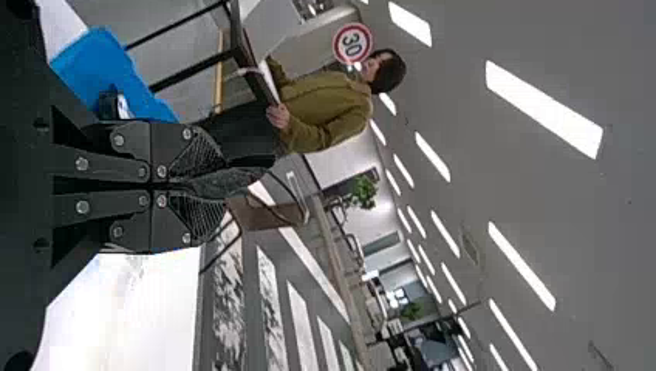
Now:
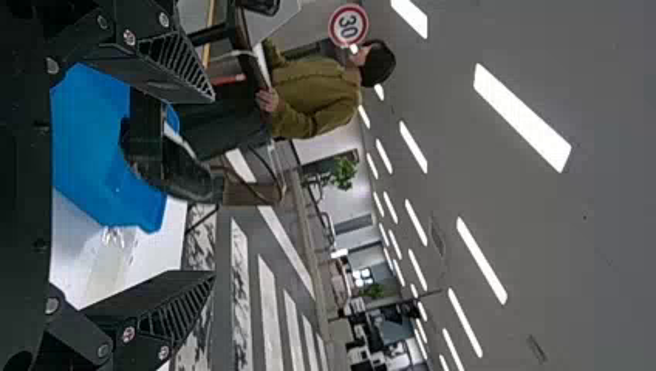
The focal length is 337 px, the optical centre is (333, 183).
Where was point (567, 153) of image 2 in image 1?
[598, 137]
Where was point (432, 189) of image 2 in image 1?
[457, 196]
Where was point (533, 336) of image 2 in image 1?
[592, 343]
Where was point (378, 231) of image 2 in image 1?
[407, 248]
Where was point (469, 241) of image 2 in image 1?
[505, 247]
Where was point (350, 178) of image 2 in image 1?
[372, 196]
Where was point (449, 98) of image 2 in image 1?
[463, 101]
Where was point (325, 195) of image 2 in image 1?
[349, 217]
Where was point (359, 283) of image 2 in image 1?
[394, 304]
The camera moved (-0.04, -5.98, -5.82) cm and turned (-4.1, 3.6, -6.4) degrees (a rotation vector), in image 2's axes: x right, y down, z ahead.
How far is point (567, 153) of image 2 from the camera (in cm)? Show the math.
Same point in image 1: (598, 137)
Lens distortion: small
Corrected for the turn = (598, 137) rotated by (4.1, -3.6, 6.4) degrees = (572, 143)
Shift in y = 143 - 153 = -10 px
Pixels from centre = 143 - 183 = -40 px
Depth = (focal length * move down - pixels from centre * move ahead) / shift = (337 * (-5.98) - (-40) * (-5.82)) / (-10) = (-2015.26 - 232.8) / (-10) = -2248.06 / (-10) = 224.8 cm
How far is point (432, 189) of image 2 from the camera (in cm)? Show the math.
Same point in image 1: (457, 196)
Lens distortion: small
Corrected for the turn = (457, 196) rotated by (4.1, -3.6, 6.4) degrees = (433, 184)
Shift in y = 184 - 189 = -5 px, too small to triangulate
Depth: about 564.3 cm
